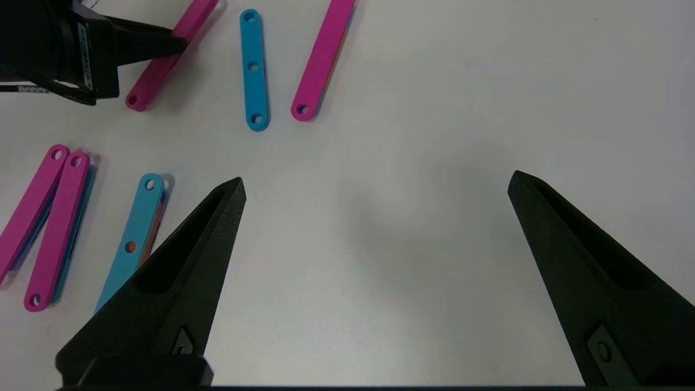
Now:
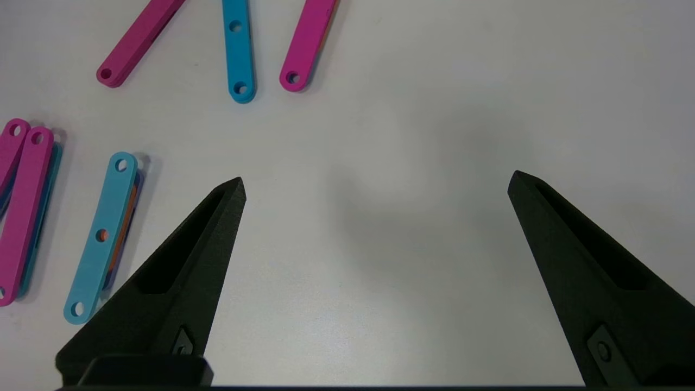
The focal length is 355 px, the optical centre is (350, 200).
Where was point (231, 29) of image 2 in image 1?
[249, 68]
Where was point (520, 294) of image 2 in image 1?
[503, 297]
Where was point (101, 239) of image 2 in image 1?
[129, 250]
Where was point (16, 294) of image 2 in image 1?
[50, 300]
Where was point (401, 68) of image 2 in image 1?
[396, 102]
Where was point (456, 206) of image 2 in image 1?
[445, 221]
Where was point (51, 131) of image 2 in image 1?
[87, 155]
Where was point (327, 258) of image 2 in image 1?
[331, 267]
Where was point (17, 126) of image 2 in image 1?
[58, 151]
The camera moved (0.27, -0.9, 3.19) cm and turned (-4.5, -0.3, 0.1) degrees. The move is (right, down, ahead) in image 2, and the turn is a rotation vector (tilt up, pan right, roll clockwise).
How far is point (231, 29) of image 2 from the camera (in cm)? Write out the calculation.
Match in image 1: (249, 68)
Lens distortion: small
Corrected for the turn = (249, 68) rotated by (4.5, 0.3, -0.1) degrees = (247, 36)
Shift in x = 247 - 231 = 16 px
Pixels from centre = 247 - 350 = -103 px
Depth = (focal length * move right - pixels from centre * move ahead) / shift = (355 * 0.27 - (-103) * 3.19) / 16 = (95.85 - (-328.57)) / 16 = 424.42 / 16 = 26.5 cm
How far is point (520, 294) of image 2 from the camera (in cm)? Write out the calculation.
Match in image 1: (503, 297)
Lens distortion: small
Corrected for the turn = (503, 297) rotated by (4.5, 0.3, -0.1) degrees = (503, 268)
Shift in y = 268 - 294 = -26 px
Pixels from centre = 268 - 200 = 68 px
Depth = (focal length * move down - pixels from centre * move ahead) / shift = (355 * (-0.9) - 68 * 3.19) / (-26) = (-319.5 - 216.92) / (-26) = -536.42 / (-26) = 20.6 cm
